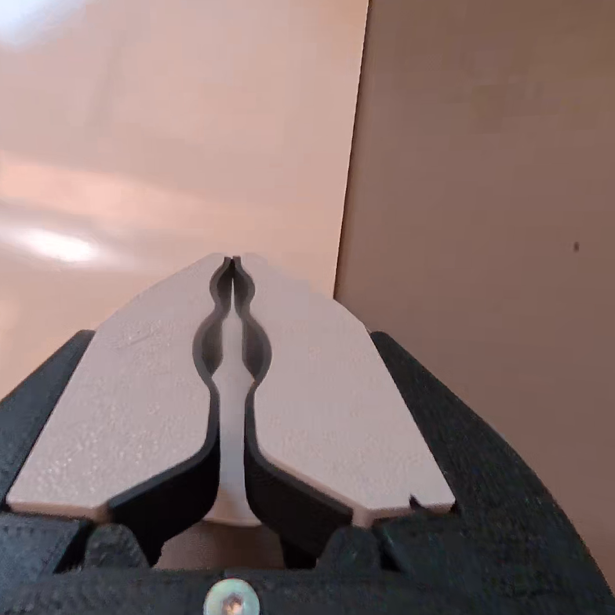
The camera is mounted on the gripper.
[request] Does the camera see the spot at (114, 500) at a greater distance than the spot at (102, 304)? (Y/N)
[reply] N
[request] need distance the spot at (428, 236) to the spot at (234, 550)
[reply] 120 mm
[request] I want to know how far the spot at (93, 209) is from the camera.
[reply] 159 mm
